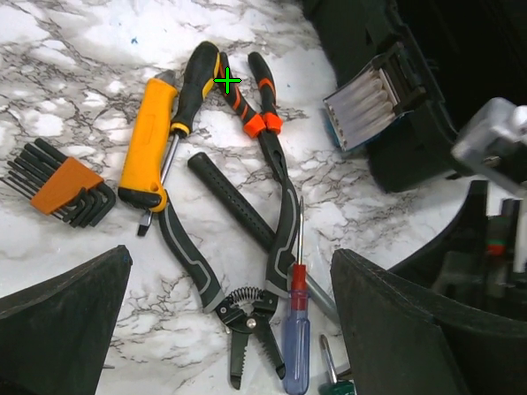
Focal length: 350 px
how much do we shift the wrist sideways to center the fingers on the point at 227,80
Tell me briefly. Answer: About 0.5 inches to the left, I think.
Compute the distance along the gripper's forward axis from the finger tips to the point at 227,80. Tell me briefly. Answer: Estimated 9.3 inches.
